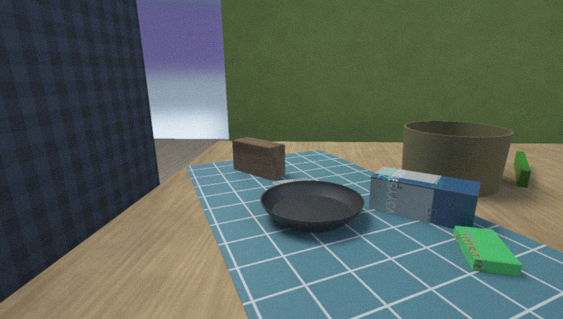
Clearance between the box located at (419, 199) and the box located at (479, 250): 0.9 cm
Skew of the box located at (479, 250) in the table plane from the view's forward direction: 15°
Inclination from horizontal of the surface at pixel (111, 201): 90°
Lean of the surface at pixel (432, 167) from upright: 2°
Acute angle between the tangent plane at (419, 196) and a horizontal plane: 90°
